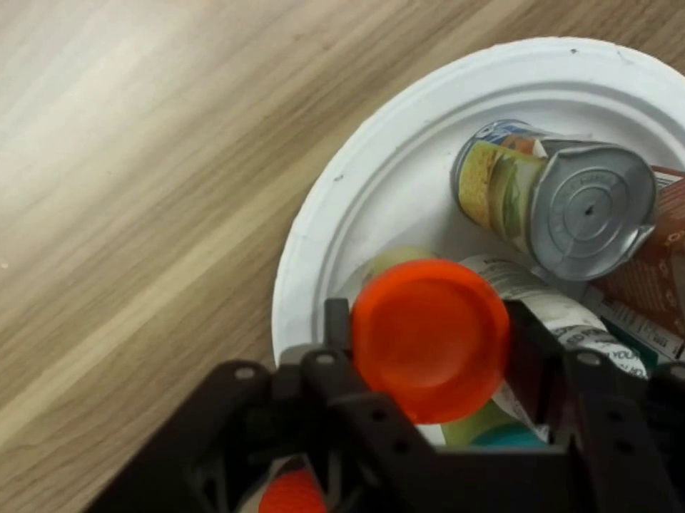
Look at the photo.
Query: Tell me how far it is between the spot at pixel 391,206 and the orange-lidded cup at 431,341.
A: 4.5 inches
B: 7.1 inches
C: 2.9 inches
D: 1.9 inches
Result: C
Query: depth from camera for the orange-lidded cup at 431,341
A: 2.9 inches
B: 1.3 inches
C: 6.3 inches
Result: C
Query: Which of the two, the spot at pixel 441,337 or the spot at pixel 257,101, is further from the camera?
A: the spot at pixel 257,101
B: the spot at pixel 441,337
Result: A
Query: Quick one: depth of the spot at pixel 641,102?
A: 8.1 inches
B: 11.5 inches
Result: A
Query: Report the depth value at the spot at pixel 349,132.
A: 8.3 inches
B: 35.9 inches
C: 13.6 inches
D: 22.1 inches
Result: A
